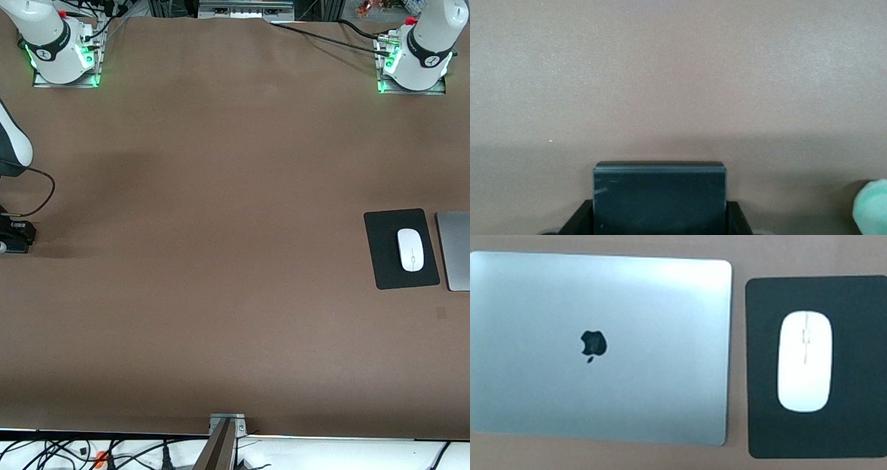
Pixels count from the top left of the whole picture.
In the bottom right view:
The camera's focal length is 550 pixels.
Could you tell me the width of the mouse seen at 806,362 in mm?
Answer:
~60 mm
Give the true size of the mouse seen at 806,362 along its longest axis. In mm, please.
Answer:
~114 mm
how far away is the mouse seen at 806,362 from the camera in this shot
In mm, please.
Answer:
~619 mm
